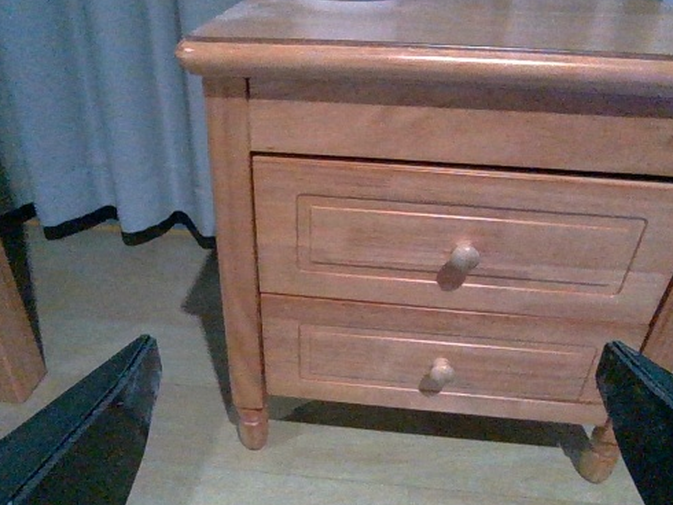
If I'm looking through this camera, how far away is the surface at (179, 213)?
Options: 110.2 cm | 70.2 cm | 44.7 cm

110.2 cm

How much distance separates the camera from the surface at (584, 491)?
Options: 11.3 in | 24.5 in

24.5 in

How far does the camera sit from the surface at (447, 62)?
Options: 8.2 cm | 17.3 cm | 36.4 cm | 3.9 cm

36.4 cm

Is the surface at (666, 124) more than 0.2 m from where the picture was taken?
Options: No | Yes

Yes

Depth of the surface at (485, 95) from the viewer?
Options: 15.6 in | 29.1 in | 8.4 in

15.6 in

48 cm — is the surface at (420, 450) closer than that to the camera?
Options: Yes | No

No

